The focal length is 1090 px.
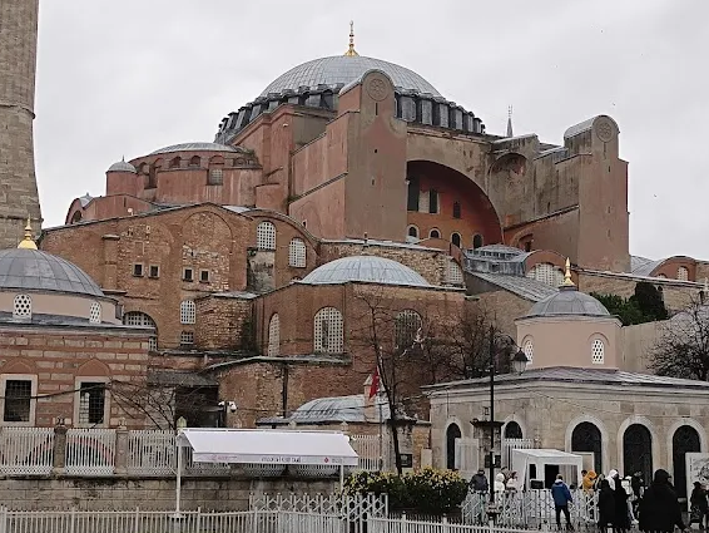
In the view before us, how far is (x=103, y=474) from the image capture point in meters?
16.9

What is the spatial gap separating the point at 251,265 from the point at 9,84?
31.1 feet

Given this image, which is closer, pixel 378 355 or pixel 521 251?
pixel 378 355

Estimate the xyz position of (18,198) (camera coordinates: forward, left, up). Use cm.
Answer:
(3242, 1010, 203)

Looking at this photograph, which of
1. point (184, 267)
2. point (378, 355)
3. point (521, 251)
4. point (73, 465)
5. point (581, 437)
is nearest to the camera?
point (73, 465)

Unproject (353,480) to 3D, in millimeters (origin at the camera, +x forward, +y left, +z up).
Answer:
(15571, 10, -3077)

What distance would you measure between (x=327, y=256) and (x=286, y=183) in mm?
6271

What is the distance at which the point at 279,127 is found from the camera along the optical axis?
43980 millimetres

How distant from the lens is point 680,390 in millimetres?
22092

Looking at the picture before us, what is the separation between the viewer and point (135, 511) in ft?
51.5

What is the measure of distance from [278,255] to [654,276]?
1531 cm

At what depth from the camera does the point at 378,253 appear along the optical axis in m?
36.8

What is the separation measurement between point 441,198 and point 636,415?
2447 cm

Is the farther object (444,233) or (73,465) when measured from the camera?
(444,233)

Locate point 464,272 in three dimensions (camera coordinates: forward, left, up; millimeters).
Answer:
(38332, -3823, -226)

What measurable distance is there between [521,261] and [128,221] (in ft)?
47.3

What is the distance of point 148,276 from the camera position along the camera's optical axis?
111 ft

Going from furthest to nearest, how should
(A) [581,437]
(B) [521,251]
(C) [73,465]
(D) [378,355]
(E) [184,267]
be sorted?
1. (B) [521,251]
2. (E) [184,267]
3. (D) [378,355]
4. (A) [581,437]
5. (C) [73,465]

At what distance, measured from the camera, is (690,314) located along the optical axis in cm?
3339

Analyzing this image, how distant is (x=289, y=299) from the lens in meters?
31.5

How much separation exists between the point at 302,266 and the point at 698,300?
1492cm

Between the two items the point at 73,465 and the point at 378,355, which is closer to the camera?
the point at 73,465

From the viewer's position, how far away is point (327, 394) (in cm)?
2978
